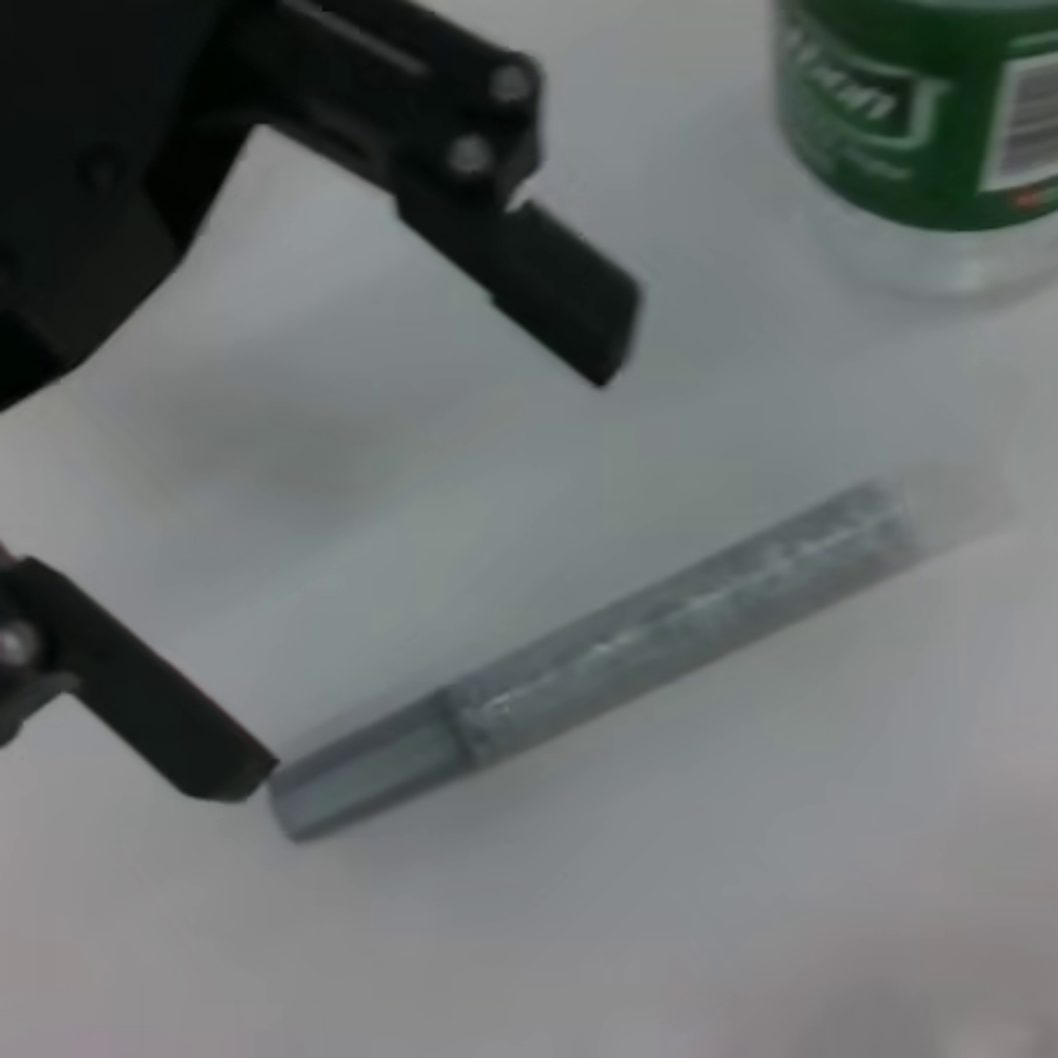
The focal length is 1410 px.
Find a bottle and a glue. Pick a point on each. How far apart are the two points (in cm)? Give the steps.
Bottle: at (977, 101), depth: about 19.1 cm
Glue: at (627, 650), depth: about 22.7 cm
Difference across the image: about 8.9 cm
Depth difference = 22.7 - 19.1 = 3.6 cm
Total distance = sqrt(difference across the image^2 + depth difference^2) = sqrt(8.9^2 + 3.6^2) = 9.6 cm
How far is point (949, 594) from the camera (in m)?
0.231
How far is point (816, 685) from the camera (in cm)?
22.9
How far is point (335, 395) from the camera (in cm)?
26.5
